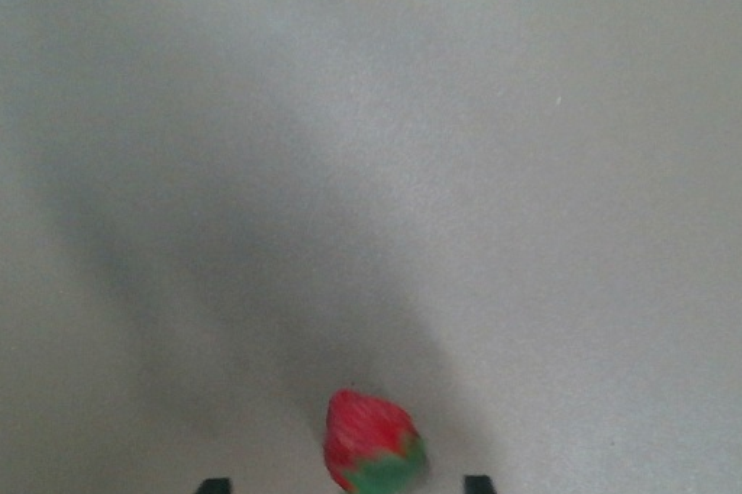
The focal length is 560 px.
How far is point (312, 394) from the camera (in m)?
0.191
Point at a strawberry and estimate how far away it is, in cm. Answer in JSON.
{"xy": [374, 448], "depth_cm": 16.8}
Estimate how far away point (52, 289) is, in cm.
20.8
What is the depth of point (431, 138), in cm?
20.1
